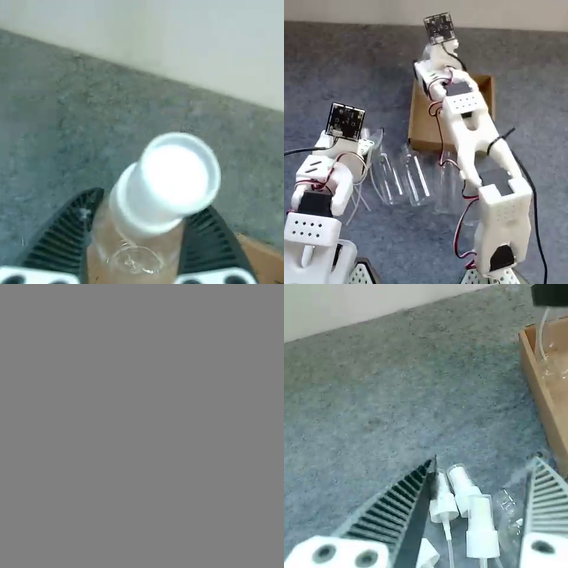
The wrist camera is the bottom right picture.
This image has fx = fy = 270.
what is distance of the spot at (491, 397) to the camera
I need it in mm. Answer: 277mm.
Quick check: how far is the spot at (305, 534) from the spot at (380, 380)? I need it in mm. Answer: 182mm.
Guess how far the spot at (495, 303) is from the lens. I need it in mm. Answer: 358mm.
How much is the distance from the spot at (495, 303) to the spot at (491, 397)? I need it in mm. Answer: 160mm.
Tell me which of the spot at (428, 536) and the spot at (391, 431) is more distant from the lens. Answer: The spot at (391, 431).
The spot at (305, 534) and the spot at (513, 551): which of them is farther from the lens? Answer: The spot at (305, 534).
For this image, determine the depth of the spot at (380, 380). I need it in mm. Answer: 333mm.
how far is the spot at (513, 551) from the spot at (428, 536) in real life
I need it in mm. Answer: 67mm.
